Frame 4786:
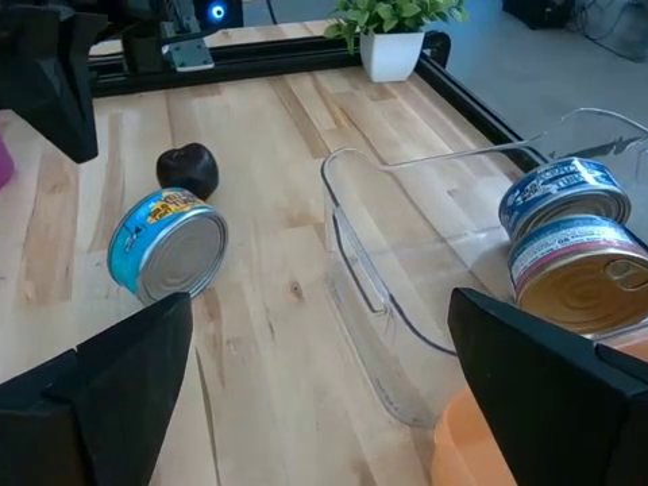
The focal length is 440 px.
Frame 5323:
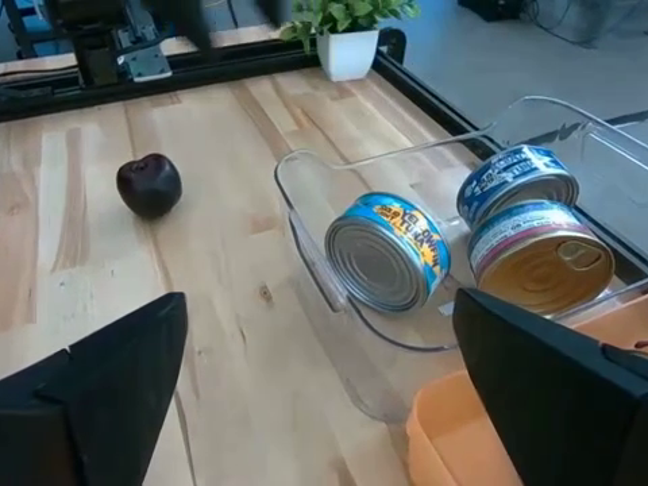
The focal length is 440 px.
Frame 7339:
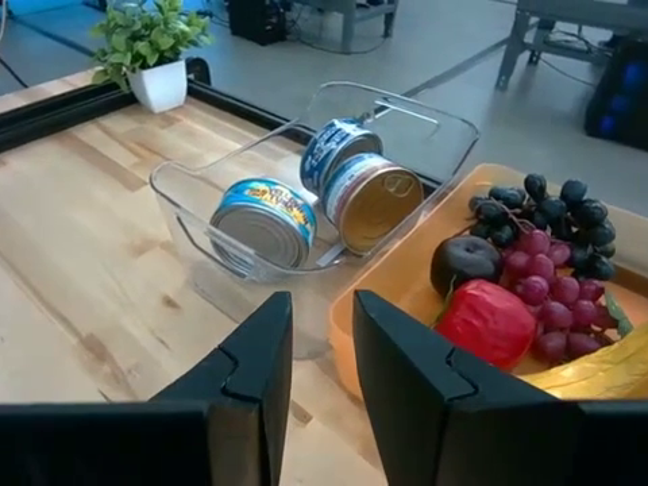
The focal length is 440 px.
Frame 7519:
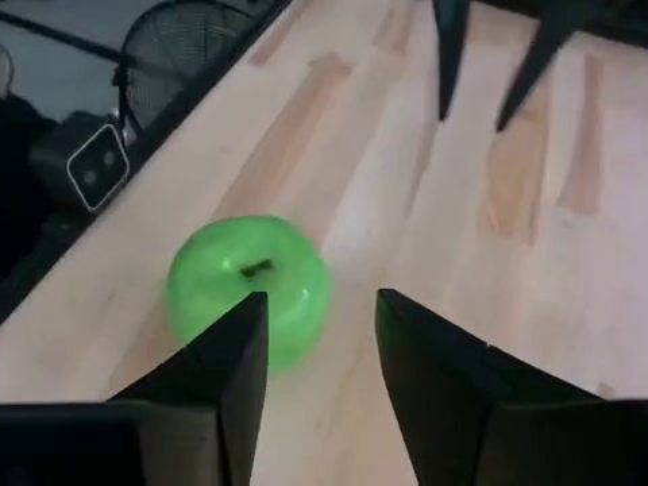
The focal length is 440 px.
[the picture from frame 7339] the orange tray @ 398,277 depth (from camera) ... 0.346 m.
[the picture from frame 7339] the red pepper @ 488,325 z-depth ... 0.292 m.
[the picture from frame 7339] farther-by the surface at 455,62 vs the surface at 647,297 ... 2.829 m.
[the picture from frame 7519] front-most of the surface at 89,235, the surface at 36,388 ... The surface at 36,388.
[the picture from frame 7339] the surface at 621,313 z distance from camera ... 0.320 m.
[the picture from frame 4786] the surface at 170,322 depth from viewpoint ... 0.087 m.
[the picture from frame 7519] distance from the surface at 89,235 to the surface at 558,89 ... 0.424 m.
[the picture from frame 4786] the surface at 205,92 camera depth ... 0.566 m.
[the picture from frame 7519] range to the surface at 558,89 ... 0.427 m.
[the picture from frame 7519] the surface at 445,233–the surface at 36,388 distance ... 0.261 m.
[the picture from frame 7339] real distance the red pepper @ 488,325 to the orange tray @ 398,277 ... 0.077 m.
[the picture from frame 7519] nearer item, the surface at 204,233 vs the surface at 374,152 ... The surface at 204,233.
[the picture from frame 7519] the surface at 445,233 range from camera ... 0.307 m.
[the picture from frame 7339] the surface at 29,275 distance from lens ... 0.375 m.
